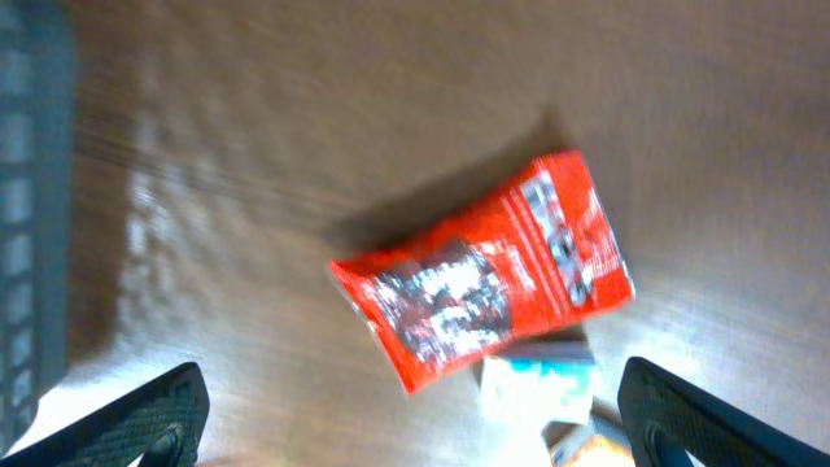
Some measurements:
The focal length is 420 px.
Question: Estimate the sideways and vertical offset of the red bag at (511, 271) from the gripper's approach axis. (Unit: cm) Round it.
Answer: 6 centimetres right and 6 centimetres down

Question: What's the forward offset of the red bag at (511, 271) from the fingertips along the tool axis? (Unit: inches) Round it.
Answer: ~6 inches

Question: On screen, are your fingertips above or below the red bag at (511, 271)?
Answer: below

